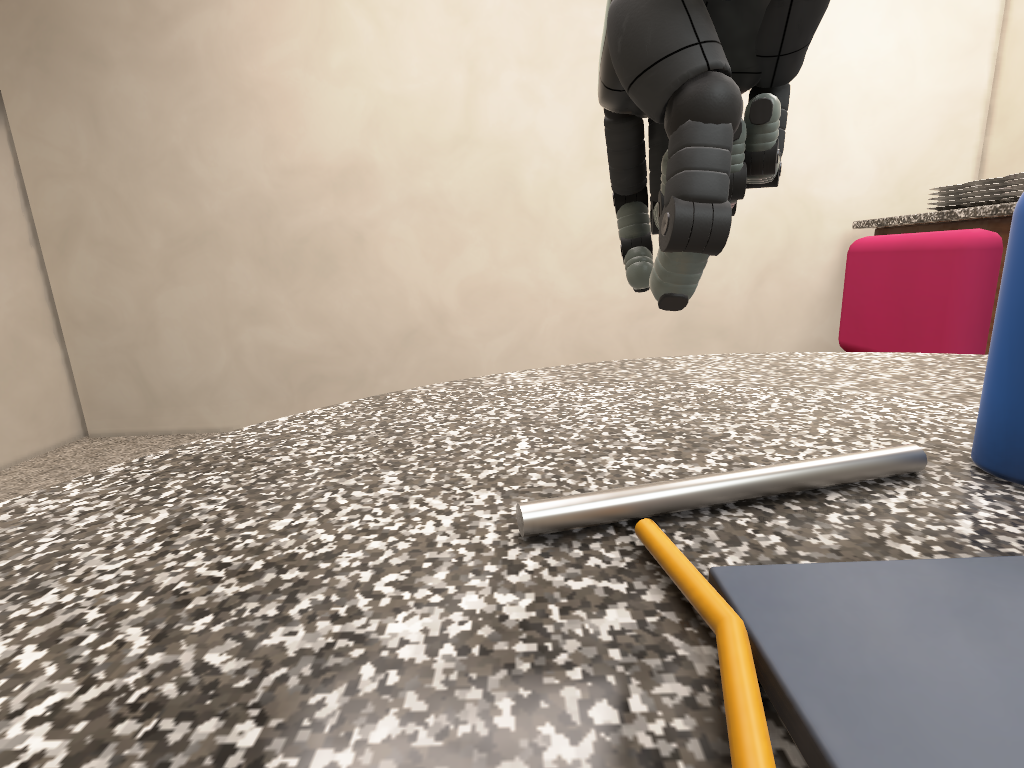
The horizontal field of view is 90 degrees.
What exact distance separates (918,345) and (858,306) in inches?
10.76

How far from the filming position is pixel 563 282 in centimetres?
270.9

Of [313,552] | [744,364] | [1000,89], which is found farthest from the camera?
[1000,89]

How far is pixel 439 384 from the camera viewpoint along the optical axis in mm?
557

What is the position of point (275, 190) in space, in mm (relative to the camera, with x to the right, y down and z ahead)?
(-1215, -994, 2616)

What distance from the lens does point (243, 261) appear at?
8.863 feet

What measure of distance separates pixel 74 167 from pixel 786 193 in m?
3.633

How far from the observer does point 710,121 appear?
5.83 inches

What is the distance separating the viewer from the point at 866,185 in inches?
101.52

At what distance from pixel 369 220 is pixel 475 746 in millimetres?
2778

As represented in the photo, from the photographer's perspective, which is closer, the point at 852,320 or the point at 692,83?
the point at 692,83

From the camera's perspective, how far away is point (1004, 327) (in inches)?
10.47

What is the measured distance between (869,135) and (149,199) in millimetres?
3658

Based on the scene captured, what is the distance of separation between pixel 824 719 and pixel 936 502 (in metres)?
0.186

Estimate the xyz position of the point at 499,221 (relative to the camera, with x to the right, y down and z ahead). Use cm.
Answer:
(-6.5, -84.2, 263.9)

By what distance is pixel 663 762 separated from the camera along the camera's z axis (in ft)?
0.431

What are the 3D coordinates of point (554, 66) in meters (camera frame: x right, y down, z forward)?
(0.206, -1.538, 2.468)

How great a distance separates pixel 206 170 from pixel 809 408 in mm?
3039

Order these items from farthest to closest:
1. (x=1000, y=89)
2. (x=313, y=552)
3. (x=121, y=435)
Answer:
1. (x=121, y=435)
2. (x=1000, y=89)
3. (x=313, y=552)

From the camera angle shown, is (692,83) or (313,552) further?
(313,552)

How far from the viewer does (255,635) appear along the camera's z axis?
7.27 inches

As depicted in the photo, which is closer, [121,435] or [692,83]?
[692,83]

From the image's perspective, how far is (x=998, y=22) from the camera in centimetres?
240.3
